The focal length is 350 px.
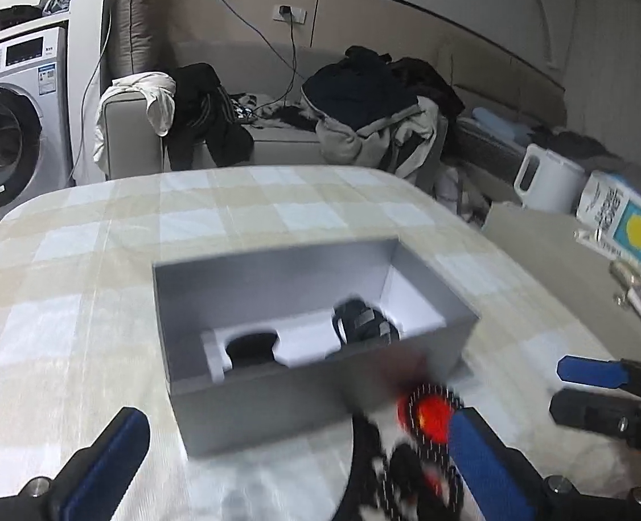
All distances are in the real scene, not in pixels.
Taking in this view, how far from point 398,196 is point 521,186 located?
60.8 centimetres

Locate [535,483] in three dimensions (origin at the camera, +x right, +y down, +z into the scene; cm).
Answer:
(5.2, 4.9, 5.8)

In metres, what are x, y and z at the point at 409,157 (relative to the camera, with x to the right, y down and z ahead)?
(0.368, -0.432, 1.376)

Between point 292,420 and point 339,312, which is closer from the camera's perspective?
point 292,420

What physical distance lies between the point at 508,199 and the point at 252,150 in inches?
55.62

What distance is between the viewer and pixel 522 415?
0.21 metres

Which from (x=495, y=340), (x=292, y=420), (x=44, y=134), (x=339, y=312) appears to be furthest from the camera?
(x=44, y=134)

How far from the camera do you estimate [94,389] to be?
17.6cm

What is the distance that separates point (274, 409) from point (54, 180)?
4.339 feet

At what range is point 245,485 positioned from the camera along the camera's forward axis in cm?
14.9

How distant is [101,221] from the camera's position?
1.176ft

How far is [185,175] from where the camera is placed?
508 millimetres

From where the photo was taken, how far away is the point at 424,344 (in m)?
0.19

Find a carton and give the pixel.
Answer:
(628, 225)

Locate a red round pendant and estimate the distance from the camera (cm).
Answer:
(432, 416), 19.8 cm

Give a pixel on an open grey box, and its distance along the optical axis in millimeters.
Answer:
[275, 407], 155 millimeters

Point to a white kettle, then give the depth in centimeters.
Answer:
(549, 180), 80.9 centimeters

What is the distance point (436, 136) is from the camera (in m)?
1.37

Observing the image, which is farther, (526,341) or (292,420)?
(526,341)

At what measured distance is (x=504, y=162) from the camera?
1.72 metres

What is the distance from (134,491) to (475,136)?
2175 millimetres

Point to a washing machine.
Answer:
(2, 117)
